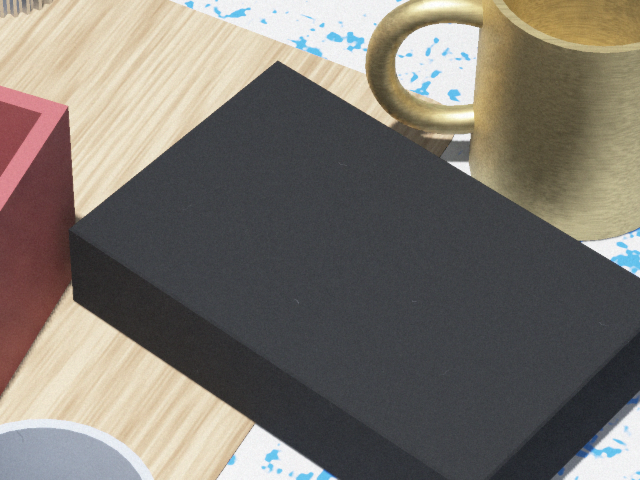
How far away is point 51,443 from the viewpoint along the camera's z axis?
0.812 meters

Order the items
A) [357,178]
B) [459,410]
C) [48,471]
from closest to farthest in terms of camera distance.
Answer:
[48,471] → [459,410] → [357,178]

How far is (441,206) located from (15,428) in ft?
0.608

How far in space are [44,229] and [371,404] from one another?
121 mm

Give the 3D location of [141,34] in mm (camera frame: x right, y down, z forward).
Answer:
(-63, -73, 1034)

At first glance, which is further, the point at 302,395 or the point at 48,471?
the point at 302,395

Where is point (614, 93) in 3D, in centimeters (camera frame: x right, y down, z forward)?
(9.3, -4.6, 92.1)

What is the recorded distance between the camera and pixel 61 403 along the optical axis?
3.015 feet

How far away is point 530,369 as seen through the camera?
2.907ft

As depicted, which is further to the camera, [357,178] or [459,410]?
[357,178]

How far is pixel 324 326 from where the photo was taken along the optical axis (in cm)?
89.6

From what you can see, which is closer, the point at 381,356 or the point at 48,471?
the point at 48,471

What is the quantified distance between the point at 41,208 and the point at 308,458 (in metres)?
0.114

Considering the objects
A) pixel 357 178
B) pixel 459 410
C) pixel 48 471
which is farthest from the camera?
pixel 357 178

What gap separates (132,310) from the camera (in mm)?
925

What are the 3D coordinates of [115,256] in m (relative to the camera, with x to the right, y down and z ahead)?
(-0.064, 0.005, 0.914)

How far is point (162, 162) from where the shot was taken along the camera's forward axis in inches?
37.08

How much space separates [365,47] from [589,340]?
0.182 meters

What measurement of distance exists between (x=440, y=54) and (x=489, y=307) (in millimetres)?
155

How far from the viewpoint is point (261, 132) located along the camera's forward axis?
3.123ft

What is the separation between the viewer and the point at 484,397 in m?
0.878

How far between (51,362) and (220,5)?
17.6 cm

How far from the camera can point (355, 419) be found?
2.865ft
